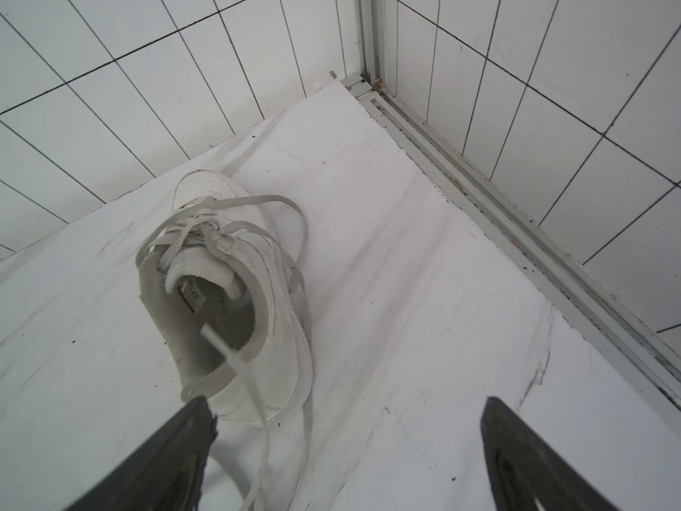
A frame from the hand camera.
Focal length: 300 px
<question>Find the depth of the shoe.</question>
<answer>230 millimeters</answer>
<question>The shoe left of the gripper? True or false?</question>
<answer>true</answer>
